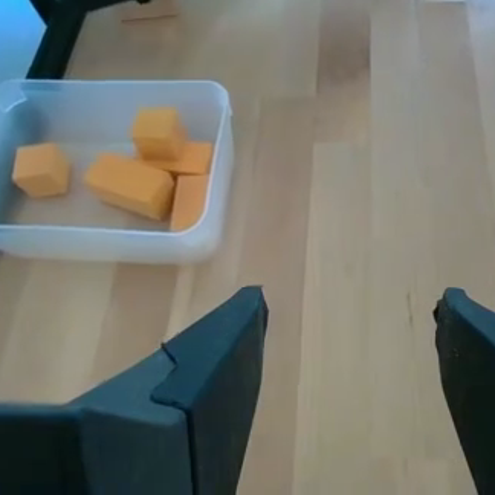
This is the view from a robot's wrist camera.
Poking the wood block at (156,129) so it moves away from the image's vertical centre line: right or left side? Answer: Right
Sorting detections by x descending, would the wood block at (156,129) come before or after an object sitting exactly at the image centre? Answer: After
